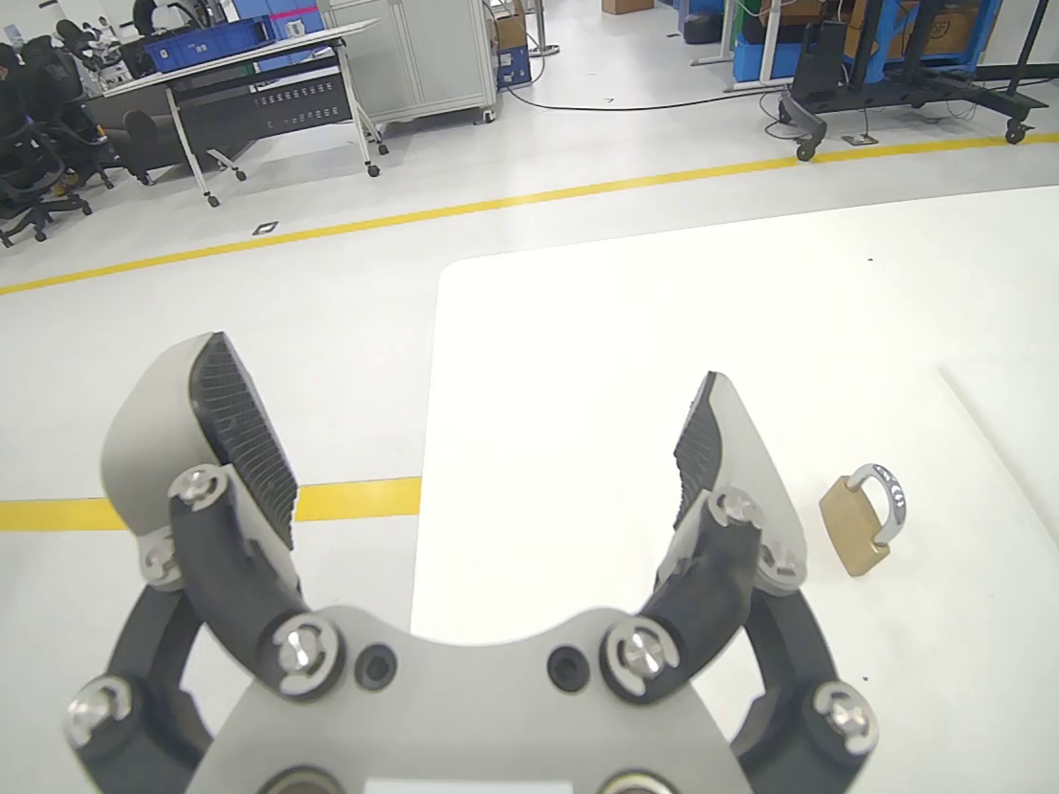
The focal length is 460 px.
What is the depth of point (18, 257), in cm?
298.5
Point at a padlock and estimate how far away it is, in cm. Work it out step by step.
Position in the image: (859, 520)
Endpoints: (846, 475), (887, 556)
Span in pixels = √((887 − 846)² + (556 − 475)²) = 91 px
Actual span ≈ 4.4 cm
Depth = focal length × actual span / span in pixels = 460 × 4.4 / 91 = 22.2 cm
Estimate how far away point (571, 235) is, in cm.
197.7
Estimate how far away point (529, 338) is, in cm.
41.0
